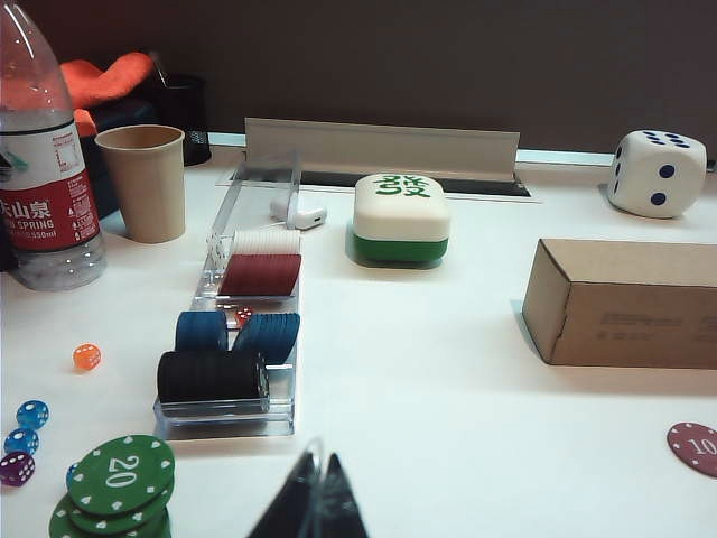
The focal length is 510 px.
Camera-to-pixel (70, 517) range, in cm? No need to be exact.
19 centimetres
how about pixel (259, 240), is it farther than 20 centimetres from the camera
yes
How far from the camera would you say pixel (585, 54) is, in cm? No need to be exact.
66 centimetres
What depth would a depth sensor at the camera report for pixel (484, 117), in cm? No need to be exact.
71 centimetres
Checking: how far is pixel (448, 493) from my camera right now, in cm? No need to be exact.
26 centimetres
